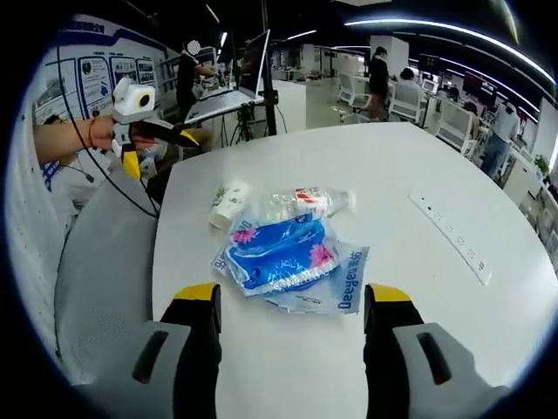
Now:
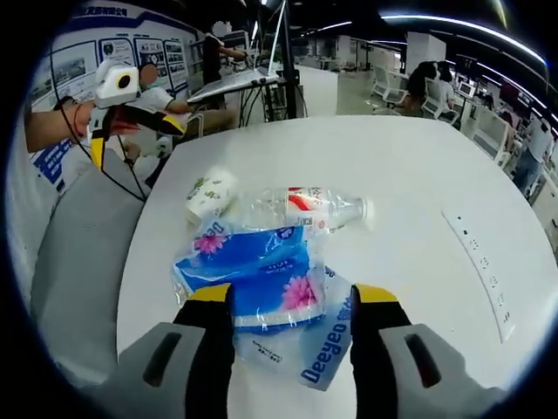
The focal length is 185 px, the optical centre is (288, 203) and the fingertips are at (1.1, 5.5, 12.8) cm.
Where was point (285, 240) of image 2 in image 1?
[302, 223]
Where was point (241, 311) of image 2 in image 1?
[283, 275]
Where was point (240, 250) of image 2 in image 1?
[270, 235]
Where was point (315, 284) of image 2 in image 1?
[329, 248]
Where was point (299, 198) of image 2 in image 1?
[305, 195]
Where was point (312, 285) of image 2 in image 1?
[327, 248]
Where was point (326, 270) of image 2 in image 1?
[335, 238]
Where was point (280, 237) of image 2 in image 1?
[298, 222]
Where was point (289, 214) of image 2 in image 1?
[299, 207]
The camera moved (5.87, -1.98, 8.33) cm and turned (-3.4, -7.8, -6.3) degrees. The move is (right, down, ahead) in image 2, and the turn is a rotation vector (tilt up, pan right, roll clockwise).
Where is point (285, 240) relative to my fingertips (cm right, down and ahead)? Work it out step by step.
Same point in image 1: (302, 223)
Lens distortion: small
With the camera's turn undone = (302, 223) rotated by (3.4, 7.8, 6.3) degrees = (326, 215)
Disparity in x = 326 - 285 = 41 px
Pixels from centre = 326 - 288 = 38 px
Depth = (focal length * move right - pixels from centre * move ahead) / disparity = (185 * 5.87 - 38 * 8.33) / 41 = (1085.95 - 316.54) / 41 = 769.41 / 41 = 18.8 cm
Right of the camera = (x - centre x) * depth / focal length = (285 - 288) * 18.8 / 185 = -0.3 cm
Down from the camera = (y - centre y) * depth / focal length = (240 - 203) * 18.8 / 185 = 3.8 cm
From the fingertips = (right, down, depth) - fingertips = (-0.3, 3.8, 18.8) - (1.1, 5.5, 12.8) = (-1.4, -1.7, 6.0) cm
Between the fingers? no
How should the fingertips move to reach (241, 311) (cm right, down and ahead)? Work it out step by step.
Same point in image 1: (283, 275)
Lens distortion: too large to triangulate
Estimated depth: about 14.2 cm
Right of the camera: about -4.2 cm
Down from the camera: about 9.7 cm
From the fingertips = (right, down, depth) - fingertips = (-4.2, 9.7, 14.2) - (1.1, 5.5, 12.8) = (-5.3, 4.2, 1.4) cm
Between the fingers? no
